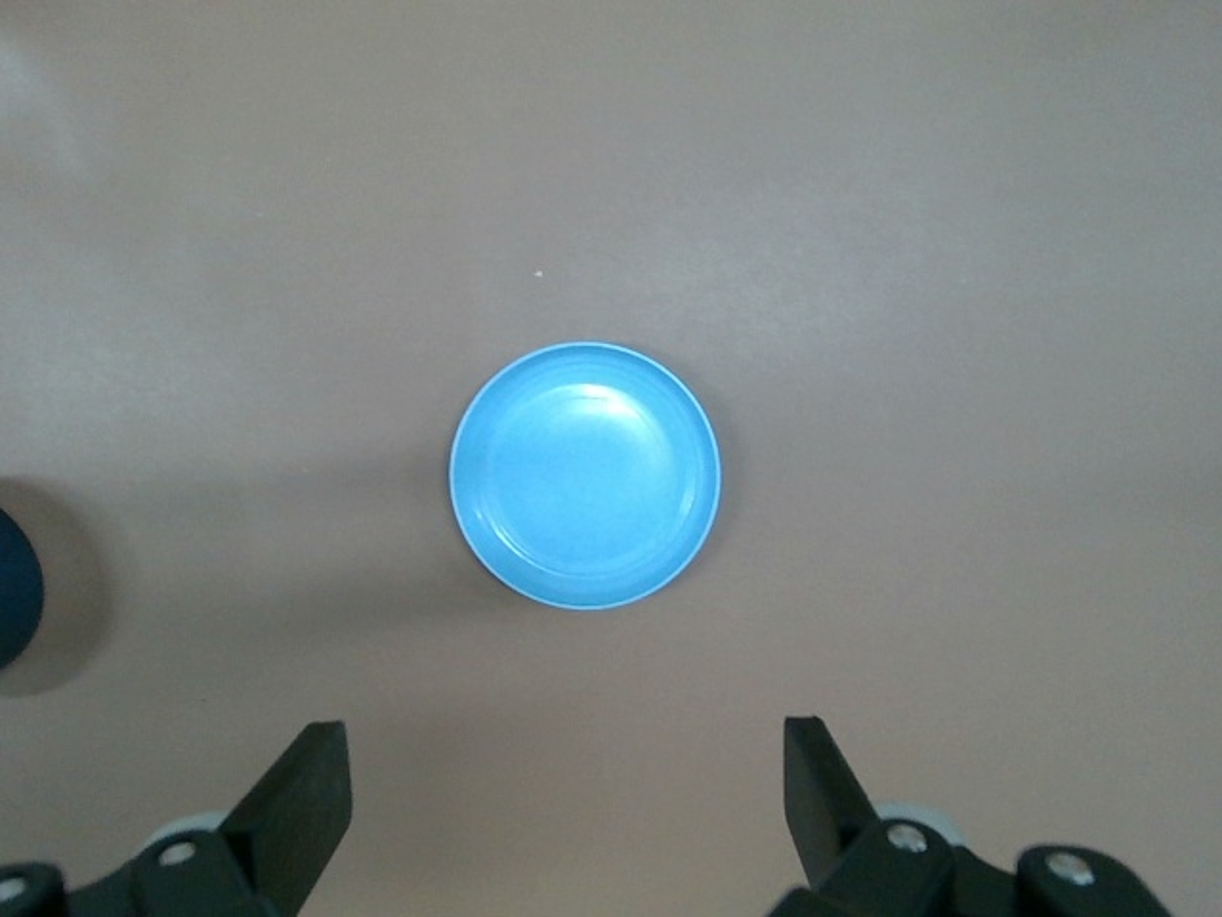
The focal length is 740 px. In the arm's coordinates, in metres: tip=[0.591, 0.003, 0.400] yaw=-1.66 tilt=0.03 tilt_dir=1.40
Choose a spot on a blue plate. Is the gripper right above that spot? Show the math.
Blue plate: at (583, 459)
Going straight down, the gripper lands at: (609, 481)
Error right in the picture ≈ -0.020 m
Error up in the picture ≈ 0.016 m
Picture right, in the arm's axes = (cos(yaw), sin(yaw)) = (cos(-1.66), sin(-1.66)) = (-0.089, -0.996)
Picture up, in the arm's axes = (-sin(yaw), cos(yaw)) = (0.996, -0.089)
Move = error right * picture right + error up * picture up = -0.020 * (-0.089, -0.996) + 0.016 * (0.996, -0.089) = (0.018, 0.018) m
Target = tip + move = (0.591, 0.003) + (0.018, 0.018) = (0.609, 0.021) m
Distance to move = sqrt(0.018^2 + 0.018^2) = 0.025 m
Lined up (within 0.02 m)? 0.025 >= 0.02, so no
